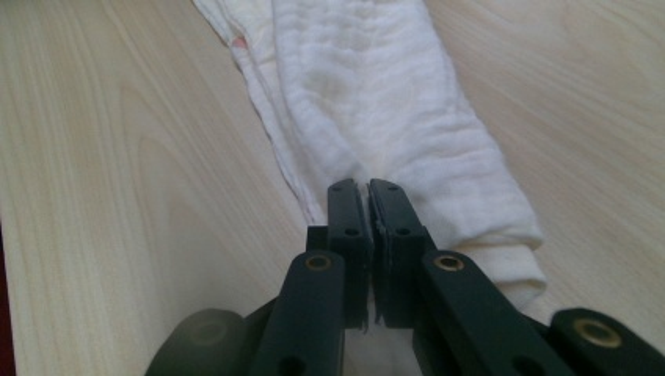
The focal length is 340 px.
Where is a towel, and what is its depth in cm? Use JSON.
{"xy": [377, 94], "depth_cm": 13.1}
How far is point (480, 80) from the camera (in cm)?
13.4
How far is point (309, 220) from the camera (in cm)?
11.2
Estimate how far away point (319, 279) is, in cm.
6.6
